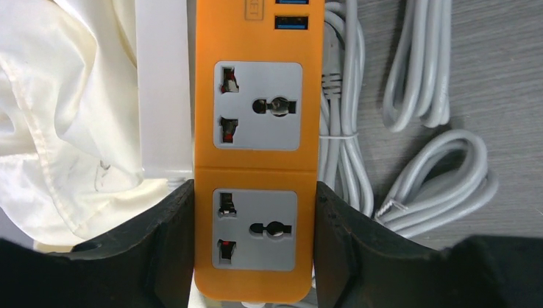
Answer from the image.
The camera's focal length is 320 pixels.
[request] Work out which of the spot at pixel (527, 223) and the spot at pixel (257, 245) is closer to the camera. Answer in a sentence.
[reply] Depth-wise, of the spot at pixel (527, 223) and the spot at pixel (257, 245), the nearer is the spot at pixel (257, 245).
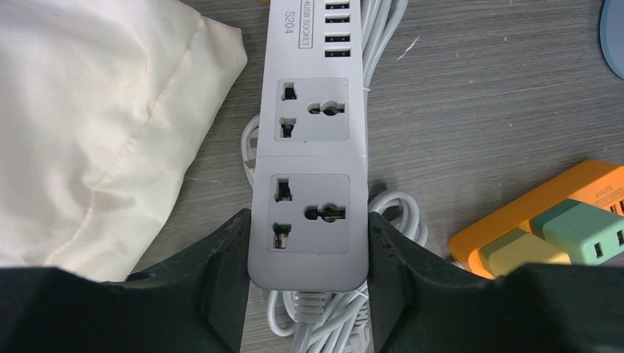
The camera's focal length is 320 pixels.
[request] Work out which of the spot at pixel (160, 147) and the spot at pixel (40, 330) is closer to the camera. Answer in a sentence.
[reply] Depth-wise, of the spot at pixel (160, 147) and the spot at pixel (40, 330), the nearer is the spot at pixel (40, 330).
